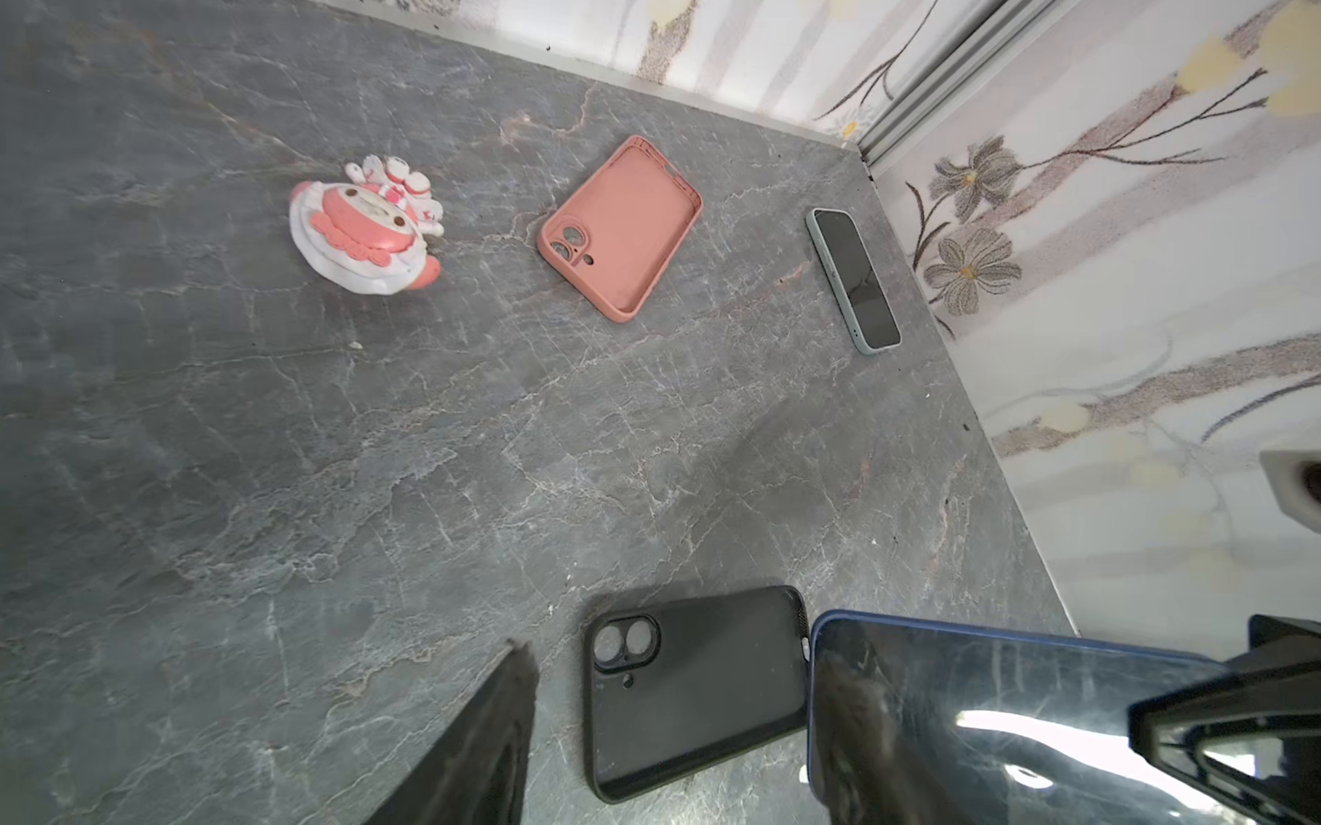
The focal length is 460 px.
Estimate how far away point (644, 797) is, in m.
0.218
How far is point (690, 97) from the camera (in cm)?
45.3
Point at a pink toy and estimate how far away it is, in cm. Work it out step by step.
Location: (360, 225)
Endpoints: (305, 257), (439, 203)
Size in pixels = sqrt((439 - 305)**2 + (257 - 203)**2) = 144 px
True size ~ 6.3 cm
Distance from the camera = focal length * true size / size in pixels = 460 * 6.3 / 144 = 20.1 cm
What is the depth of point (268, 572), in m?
0.173
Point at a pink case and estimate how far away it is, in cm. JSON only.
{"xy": [616, 230], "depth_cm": 32.1}
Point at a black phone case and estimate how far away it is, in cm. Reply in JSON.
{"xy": [717, 694], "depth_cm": 25.5}
